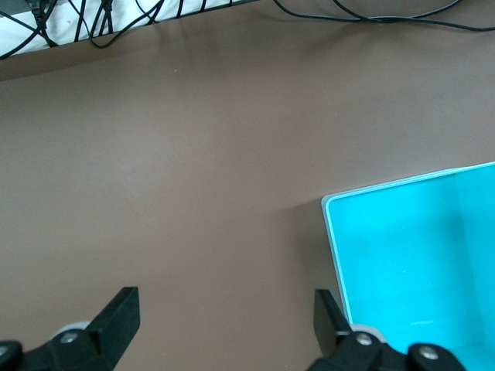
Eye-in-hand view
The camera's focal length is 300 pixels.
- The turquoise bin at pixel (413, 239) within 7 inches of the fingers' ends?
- no
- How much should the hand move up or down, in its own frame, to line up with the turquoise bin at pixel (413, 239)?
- down 2.6 inches
